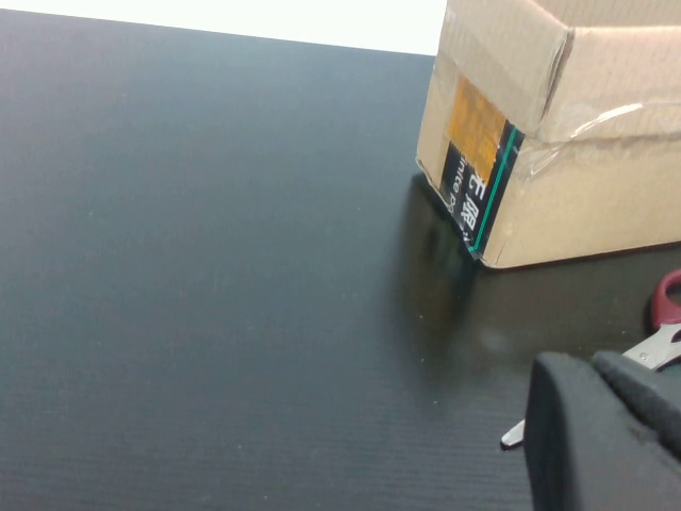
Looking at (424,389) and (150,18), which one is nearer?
(424,389)

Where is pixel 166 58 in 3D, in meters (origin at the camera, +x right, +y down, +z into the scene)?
(-0.132, -0.165, 0.504)

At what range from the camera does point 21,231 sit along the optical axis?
0.329 m

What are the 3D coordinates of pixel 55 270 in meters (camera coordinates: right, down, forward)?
(-0.134, 0.000, 0.311)

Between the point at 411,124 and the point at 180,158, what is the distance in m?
0.170

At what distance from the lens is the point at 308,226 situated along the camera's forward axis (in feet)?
1.183

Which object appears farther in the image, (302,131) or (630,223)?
(302,131)

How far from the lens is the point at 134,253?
32.6cm

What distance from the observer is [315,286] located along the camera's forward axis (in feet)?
1.060

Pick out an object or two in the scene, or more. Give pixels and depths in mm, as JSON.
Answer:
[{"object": "scissors", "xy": [657, 343], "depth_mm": 313}]

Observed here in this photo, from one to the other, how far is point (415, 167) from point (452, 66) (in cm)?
7.9

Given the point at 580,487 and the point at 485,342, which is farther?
the point at 485,342

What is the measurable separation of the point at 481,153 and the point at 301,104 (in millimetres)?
181

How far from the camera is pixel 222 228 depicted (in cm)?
35.0

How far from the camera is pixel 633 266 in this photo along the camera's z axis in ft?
1.200

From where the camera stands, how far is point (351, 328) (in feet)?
0.996

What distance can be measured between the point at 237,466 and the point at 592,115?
8.25 inches

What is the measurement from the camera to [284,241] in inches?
13.68
